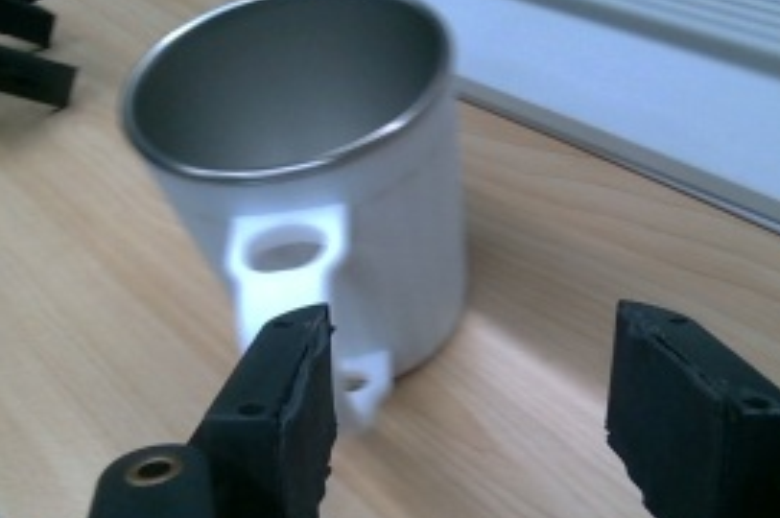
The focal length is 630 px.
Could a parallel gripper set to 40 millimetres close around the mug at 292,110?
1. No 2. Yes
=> 1. No
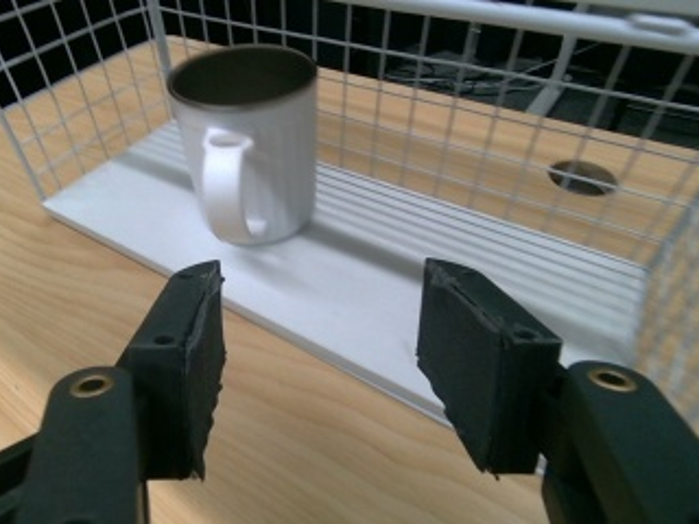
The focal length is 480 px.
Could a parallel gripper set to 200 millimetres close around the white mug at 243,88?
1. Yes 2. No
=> 1. Yes
